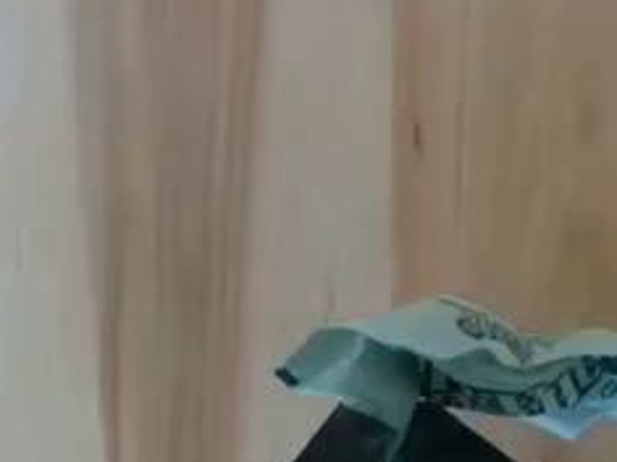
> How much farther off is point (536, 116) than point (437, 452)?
approx. 1.3 inches
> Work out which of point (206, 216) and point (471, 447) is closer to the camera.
point (471, 447)
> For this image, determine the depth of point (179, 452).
approx. 5.0 inches
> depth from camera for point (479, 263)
approx. 4.8 inches
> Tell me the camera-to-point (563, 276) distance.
approx. 4.8 inches
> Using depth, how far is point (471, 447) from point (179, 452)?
approx. 2.1 inches
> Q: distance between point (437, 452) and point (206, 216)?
approx. 2.0 inches
